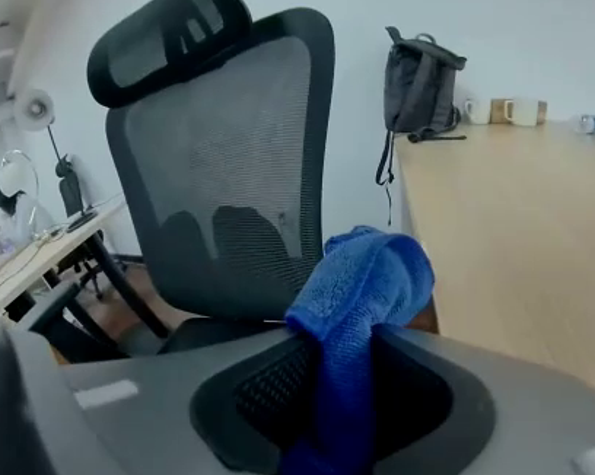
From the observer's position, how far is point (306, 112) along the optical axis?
23.4 centimetres

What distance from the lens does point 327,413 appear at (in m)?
0.091

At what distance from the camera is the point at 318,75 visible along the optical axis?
0.700ft

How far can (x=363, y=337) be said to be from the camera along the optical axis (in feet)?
0.307

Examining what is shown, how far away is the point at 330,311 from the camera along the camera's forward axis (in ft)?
0.309

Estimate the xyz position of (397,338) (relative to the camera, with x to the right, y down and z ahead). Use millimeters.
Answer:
(39, 43, 81)

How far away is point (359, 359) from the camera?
0.300ft

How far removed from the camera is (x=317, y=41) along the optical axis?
197 millimetres

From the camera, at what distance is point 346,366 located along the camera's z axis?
91mm

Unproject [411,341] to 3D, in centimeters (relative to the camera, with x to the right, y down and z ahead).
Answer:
(4.3, 4.3, 7.6)

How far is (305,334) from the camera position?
3.68 inches
